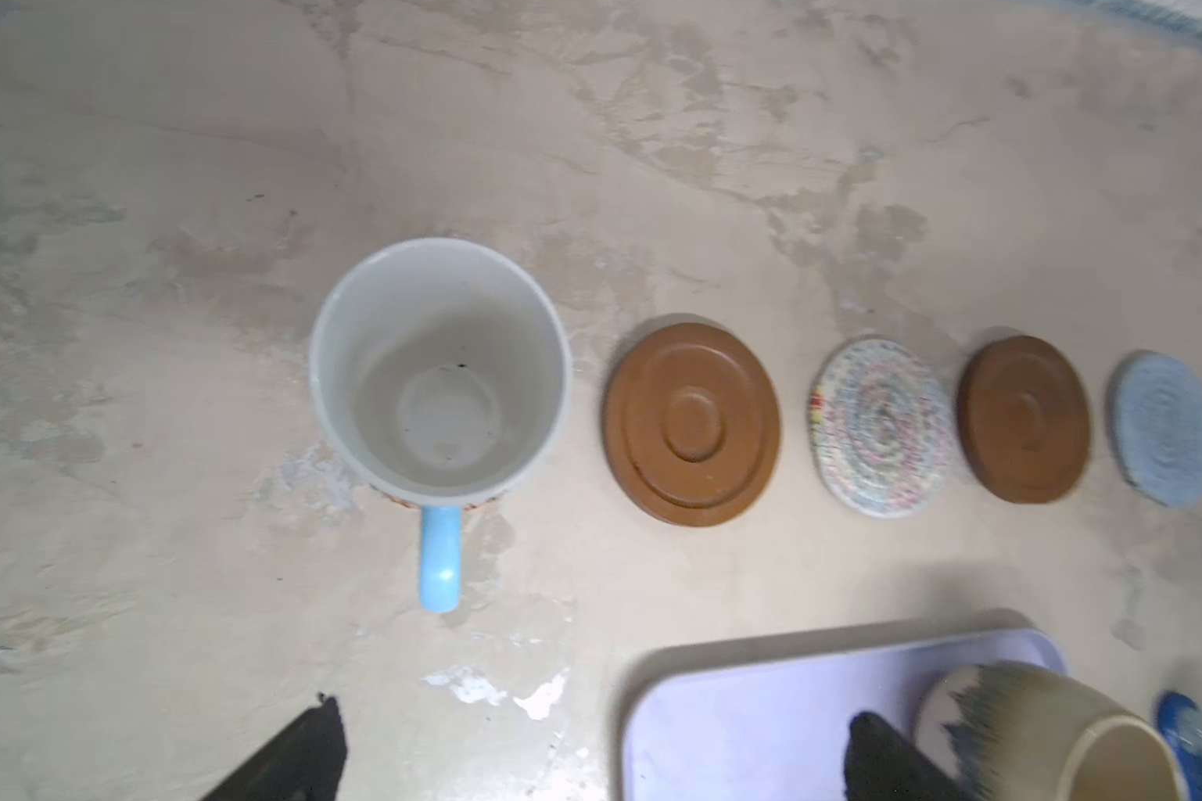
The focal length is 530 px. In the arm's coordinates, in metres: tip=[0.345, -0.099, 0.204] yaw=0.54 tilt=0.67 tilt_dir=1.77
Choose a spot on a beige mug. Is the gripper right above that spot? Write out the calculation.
Beige mug: at (1067, 766)
Spot straight below the gripper: (506, 607)
Error right in the picture ~ 0.237 m
Error up in the picture ~ -0.060 m
Picture right, in the arm's axes = (cos(yaw), sin(yaw)) = (cos(0.54), sin(0.54)) = (0.858, 0.514)
Picture up, in the arm's axes = (-sin(yaw), cos(yaw)) = (-0.514, 0.858)
Move = error right * picture right + error up * picture up = 0.237 * (0.858, 0.514) + (-0.060) * (-0.514, 0.858) = (0.234, 0.070) m
Goal = tip + move = (0.345, -0.099) + (0.234, 0.070) = (0.579, -0.029) m
Length of the move = sqrt(0.234**2 + 0.070**2) = 0.244 m
Lined up (within 0.02 m)? 0.244 >= 0.02, so no
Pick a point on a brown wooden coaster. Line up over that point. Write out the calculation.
Brown wooden coaster: at (691, 401)
Spot straight below the gripper: (506, 607)
Error right in the picture ~ 0.101 m
Error up in the picture ~ 0.104 m
Picture right, in the arm's axes = (cos(yaw), sin(yaw)) = (cos(0.54), sin(0.54)) = (0.858, 0.514)
Picture up, in the arm's axes = (-sin(yaw), cos(yaw)) = (-0.514, 0.858)
Move = error right * picture right + error up * picture up = 0.101 * (0.858, 0.514) + 0.104 * (-0.514, 0.858) = (0.033, 0.141) m
Goal = tip + move = (0.345, -0.099) + (0.033, 0.141) = (0.378, 0.042) m
Length of the move = sqrt(0.033**2 + 0.141**2) = 0.145 m
Lined up already (within 0.02 m)? 0.145 >= 0.02, so no
